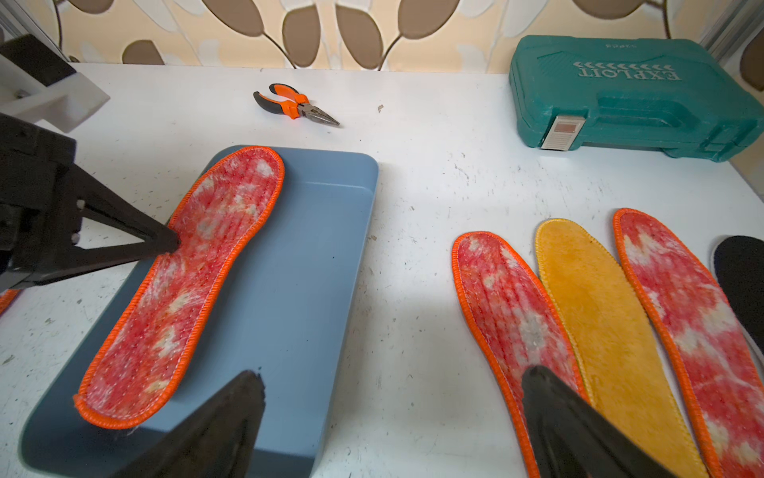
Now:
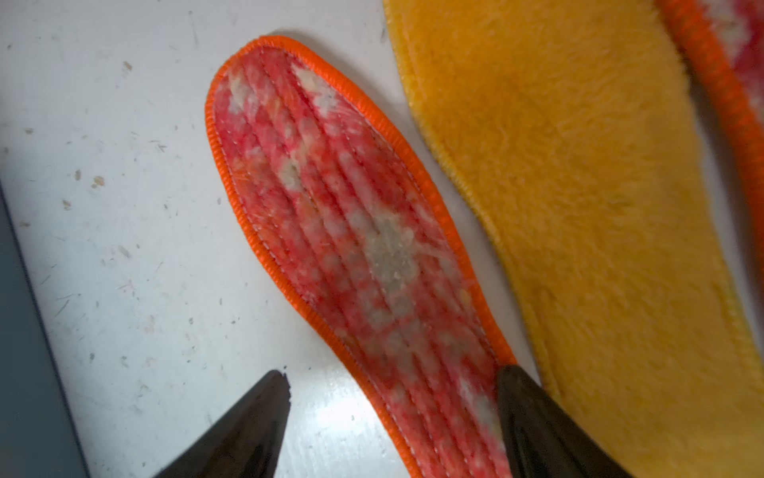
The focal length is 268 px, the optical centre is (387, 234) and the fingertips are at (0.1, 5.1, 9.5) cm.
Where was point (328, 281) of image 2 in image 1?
[499, 332]
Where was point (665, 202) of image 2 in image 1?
[645, 358]
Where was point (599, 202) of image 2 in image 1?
[619, 347]
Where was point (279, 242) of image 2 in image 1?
[478, 306]
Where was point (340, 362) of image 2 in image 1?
[494, 378]
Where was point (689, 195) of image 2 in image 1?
[653, 358]
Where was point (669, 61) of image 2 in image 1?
[640, 309]
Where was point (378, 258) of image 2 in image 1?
[526, 332]
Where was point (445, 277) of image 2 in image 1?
[559, 352]
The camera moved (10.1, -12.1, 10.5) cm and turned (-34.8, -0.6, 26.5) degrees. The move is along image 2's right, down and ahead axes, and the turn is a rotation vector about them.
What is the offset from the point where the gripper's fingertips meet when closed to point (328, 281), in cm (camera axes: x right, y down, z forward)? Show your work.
In image 1: (499, 332)
Lens distortion: small
Corrected for the turn = (499, 332) rotated by (34.8, 0.6, -26.5) degrees = (500, 106)
Shift in y = 106 − 281 = -175 px
Pixels from centre = 106 − 234 = -128 px
Depth = (focal length × move down − pixels from centre × move ahead) / shift = (268 × (-12.1) − (-128) × 10.5) / (-175) = (-3242.8 − (-1344)) / (-175) = -1898.8 / (-175) = 10.9 cm
Right of the camera = (x − centre x) × depth / focal length = (328 − 387) × 10.9 / 268 = -2.4 cm
Down from the camera = (y − centre y) × depth / focal length = (281 − 234) × 10.9 / 268 = 1.9 cm
Offset = (right, down, depth) − fingertips = (-2.4, 1.9, 10.9) − (0.1, 5.1, 9.5) = (-2.5, -3.2, 1.4) cm
Between the fingers? no
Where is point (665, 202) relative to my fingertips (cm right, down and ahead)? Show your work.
In image 1: (645, 358)
Lens distortion: small, but non-square pixels can throw off triangulation
Depth by eye ≈ 8.1 cm
Right of the camera = (x − centre x) × depth / focal length = (665 − 387) × 8.1 / 268 = 8.4 cm
Down from the camera = (y − centre y) × depth / focal length = (202 − 234) × 8.1 / 268 = -1.0 cm
Offset = (right, down, depth) − fingertips = (8.4, -1.0, 8.1) − (0.1, 5.1, 9.5) = (8.3, -6.1, -1.4) cm
Between the fingers? no
